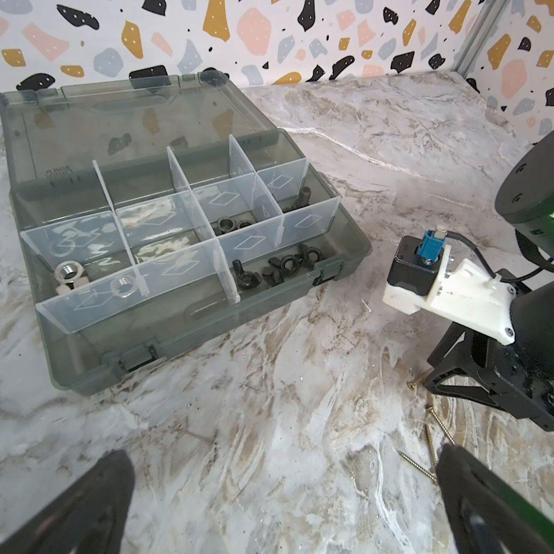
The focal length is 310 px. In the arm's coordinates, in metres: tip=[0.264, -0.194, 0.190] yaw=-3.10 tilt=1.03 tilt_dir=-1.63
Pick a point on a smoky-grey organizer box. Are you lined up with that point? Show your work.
Smoky-grey organizer box: at (186, 336)
Spot straight below the gripper: (246, 490)
Gap right in the image ≈ -0.058 m
Gap up in the image ≈ 0.099 m
Image right, in the arm's axes = (cos(yaw), sin(yaw)) = (cos(-3.10), sin(-3.10)) = (-0.999, -0.042)
Image up, in the arm's axes = (-sin(yaw), cos(yaw)) = (0.042, -0.999)
Move = gap right × image right + gap up × image up = -0.058 × (-0.999, -0.042) + 0.099 × (0.042, -0.999) = (0.062, -0.096) m
New position = tip + move = (0.264, -0.194) + (0.062, -0.096) = (0.326, -0.290) m
Length of the move = √(0.062² + (-0.096)²) = 0.114 m
Lined up (within 0.02 m)? 0.114 ≥ 0.02, so no
